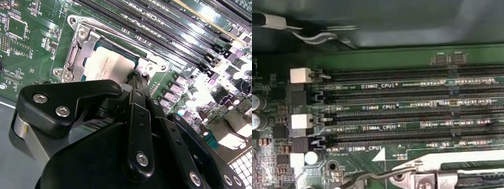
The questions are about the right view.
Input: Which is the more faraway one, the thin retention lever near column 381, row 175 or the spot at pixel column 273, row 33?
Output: That's the thin retention lever near column 381, row 175.
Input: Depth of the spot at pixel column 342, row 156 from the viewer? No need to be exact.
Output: 0.17m, roughly.
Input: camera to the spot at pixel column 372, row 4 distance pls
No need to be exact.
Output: Around 0.12m.
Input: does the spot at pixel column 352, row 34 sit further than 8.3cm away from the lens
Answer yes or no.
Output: yes
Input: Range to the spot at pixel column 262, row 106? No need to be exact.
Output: Its depth is about 0.17m.
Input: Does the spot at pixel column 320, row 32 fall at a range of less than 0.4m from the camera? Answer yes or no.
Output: yes
